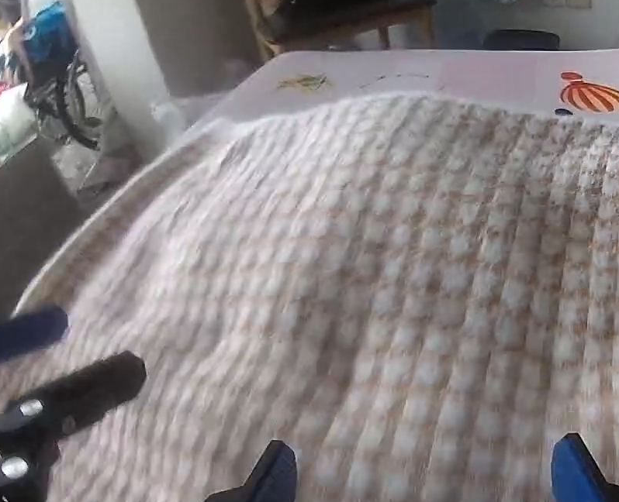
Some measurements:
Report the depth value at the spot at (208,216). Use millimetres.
It's about 251 mm away.
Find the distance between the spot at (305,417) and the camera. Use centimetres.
The depth is 15.1 cm.
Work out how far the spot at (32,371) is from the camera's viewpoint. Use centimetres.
25.1 cm or so.
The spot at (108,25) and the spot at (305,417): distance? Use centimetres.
It's about 166.9 cm.
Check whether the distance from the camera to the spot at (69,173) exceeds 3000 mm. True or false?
false
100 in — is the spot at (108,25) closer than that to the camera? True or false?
true
